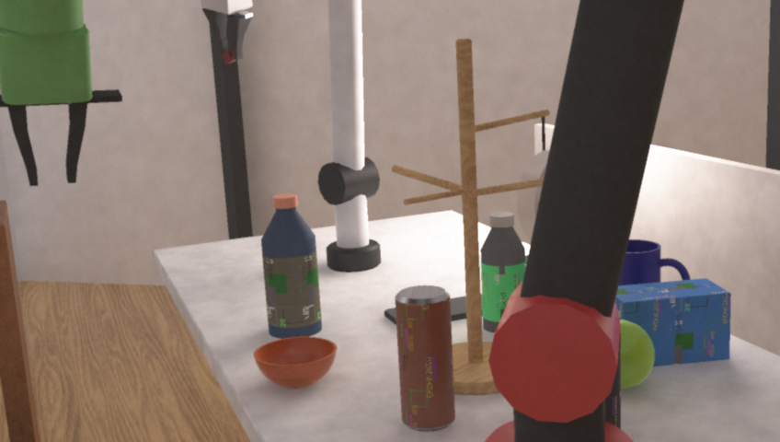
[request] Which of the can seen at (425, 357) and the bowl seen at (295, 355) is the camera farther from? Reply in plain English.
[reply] Farther: the bowl
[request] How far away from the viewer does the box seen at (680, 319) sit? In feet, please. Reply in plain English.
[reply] Estimated at 3.6 feet.
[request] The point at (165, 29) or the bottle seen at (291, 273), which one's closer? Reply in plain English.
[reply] The closer one is the bottle seen at (291, 273).
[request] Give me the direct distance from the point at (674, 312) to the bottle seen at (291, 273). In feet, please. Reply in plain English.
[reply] Roughly 1.5 feet in a straight line.
